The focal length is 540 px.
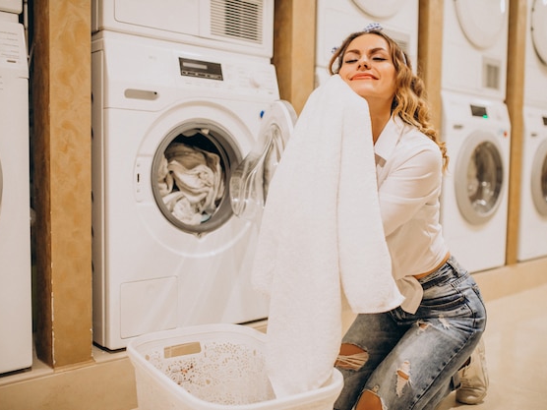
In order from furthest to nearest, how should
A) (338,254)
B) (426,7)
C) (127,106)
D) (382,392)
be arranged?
(426,7) > (127,106) > (382,392) > (338,254)

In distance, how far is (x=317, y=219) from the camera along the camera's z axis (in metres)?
1.11

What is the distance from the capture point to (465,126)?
9.40 feet

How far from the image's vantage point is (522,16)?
3198 millimetres

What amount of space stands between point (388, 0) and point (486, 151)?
3.65 ft

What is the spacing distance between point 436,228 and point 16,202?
1.18 m

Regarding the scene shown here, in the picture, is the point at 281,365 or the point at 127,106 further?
the point at 127,106

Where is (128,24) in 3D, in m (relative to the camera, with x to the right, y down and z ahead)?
(-0.48, -0.60, 1.81)

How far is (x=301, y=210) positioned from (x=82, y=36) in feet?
3.24

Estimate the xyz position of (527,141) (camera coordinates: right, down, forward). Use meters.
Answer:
(1.54, -0.39, 3.25)

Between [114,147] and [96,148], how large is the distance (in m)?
0.09

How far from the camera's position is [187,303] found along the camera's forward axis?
1.92 metres

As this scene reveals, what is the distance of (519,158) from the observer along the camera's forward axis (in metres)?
3.25

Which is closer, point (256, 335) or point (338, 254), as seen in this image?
point (338, 254)

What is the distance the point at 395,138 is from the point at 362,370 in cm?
66

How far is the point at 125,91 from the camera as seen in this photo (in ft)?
5.75

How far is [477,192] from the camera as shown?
3.13 meters

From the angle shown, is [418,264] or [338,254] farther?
[418,264]

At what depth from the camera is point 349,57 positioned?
1444 millimetres

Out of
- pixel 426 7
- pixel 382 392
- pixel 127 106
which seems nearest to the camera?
pixel 382 392

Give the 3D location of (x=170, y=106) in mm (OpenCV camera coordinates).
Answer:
(-347, -332, 1841)

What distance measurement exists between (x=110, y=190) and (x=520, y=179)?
2545 millimetres

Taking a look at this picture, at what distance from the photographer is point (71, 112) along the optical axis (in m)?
1.65
